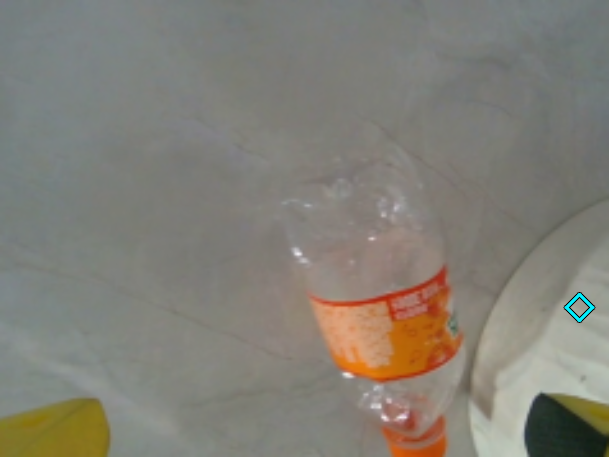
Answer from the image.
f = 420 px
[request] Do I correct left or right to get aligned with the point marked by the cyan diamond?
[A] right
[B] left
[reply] A
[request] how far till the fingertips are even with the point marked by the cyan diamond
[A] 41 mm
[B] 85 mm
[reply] B
